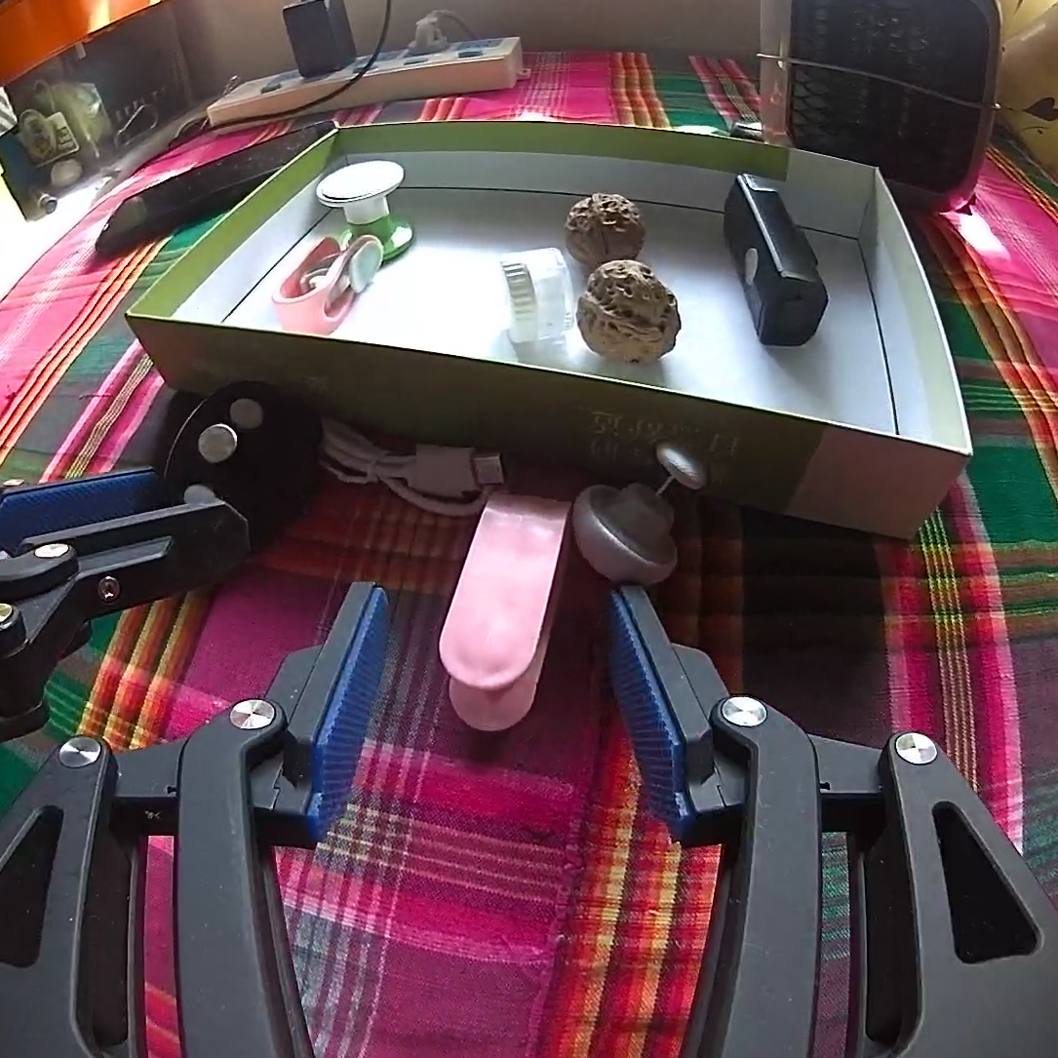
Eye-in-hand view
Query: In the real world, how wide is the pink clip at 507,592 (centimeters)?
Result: 1.9 centimeters
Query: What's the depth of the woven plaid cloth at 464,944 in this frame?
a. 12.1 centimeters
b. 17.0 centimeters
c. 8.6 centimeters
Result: c.
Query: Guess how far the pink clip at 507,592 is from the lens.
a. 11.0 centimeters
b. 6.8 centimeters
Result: a.
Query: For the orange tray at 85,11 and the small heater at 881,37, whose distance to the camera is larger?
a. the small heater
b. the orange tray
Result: b.
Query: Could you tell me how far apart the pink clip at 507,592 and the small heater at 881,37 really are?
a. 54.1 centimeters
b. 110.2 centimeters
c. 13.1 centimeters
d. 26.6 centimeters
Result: d.
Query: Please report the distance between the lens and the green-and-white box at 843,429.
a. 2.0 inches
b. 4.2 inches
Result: b.
